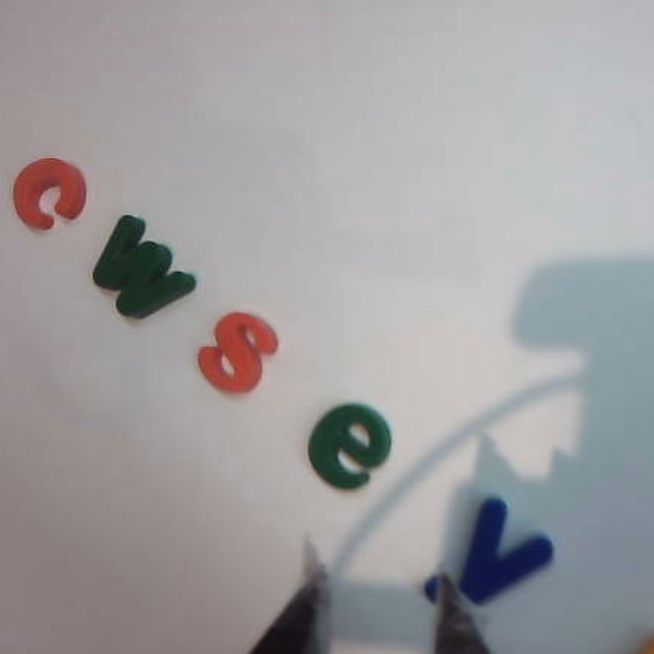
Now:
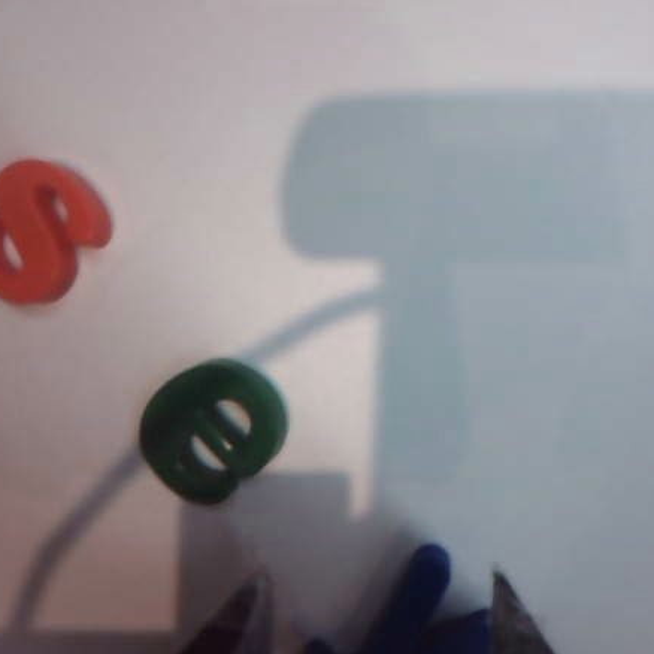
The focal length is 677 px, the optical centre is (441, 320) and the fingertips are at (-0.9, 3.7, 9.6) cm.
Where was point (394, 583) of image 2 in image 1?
[475, 527]
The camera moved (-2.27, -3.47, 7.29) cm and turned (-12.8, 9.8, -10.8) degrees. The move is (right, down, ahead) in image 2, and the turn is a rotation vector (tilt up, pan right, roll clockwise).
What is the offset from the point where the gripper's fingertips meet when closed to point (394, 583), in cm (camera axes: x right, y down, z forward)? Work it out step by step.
In image 1: (475, 527)
Lens distortion: small
Corrected for the turn = (475, 527) rotated by (12.8, -9.8, 10.8) degrees = (336, 363)
Shift in y = 363 - 583 = -220 px
Pixels from centre = 363 - 320 = 43 px
Depth = (focal length * move down - pixels from centre * move ahead) / shift = (677 * (-3.47) - 43 * 7.29) / (-220) = (-2349.19 - 313.47) / (-220) = -2662.66 / (-220) = 12.1 cm
Right of the camera = (x - centre x) * depth / focal length = (394 - 441) * 12.1 / 677 = -0.8 cm
Down from the camera = (y - centre y) * depth / focal length = (583 - 320) * 12.1 / 677 = 4.7 cm
From the fingertips = (right, down, depth) - fingertips = (-0.8, 4.7, 12.1) - (-0.9, 3.7, 9.6) = (0.1, 1.0, 2.5) cm
Between the fingers? no
